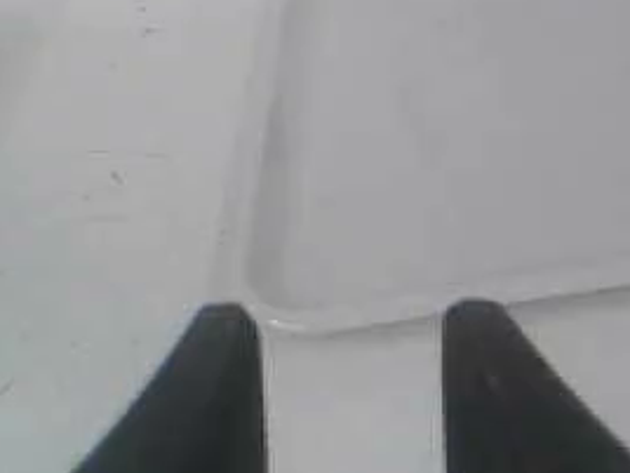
**How far back from the lens is the spot at pixel (494, 234) in centimetres? Round it.**
35 centimeters

**In this picture, how far from the camera is the spot at pixel (534, 224) in centimetres? Round it.**
35 centimeters

**What's the camera's distance to the spot at pixel (527, 3) in centimetres? Round it.**
42 centimeters

**Camera-wise, the spot at pixel (403, 102) or the spot at pixel (487, 283), which is closer?**
The spot at pixel (487, 283)

**Distance, the spot at pixel (403, 102) to the spot at pixel (534, 224) in centimetres? Round it.**
8 centimeters

**i need the depth for the spot at pixel (614, 151)
I need it in centimetres. Round it.**
36 centimeters

**Where along the depth axis is the spot at pixel (153, 231), counting from the camera in centimetres? Round it.**
40 centimeters

**Roughly how far is the spot at pixel (614, 151) from the spot at pixel (527, 3) in the actual scene in centimetres? Round it.**
9 centimeters

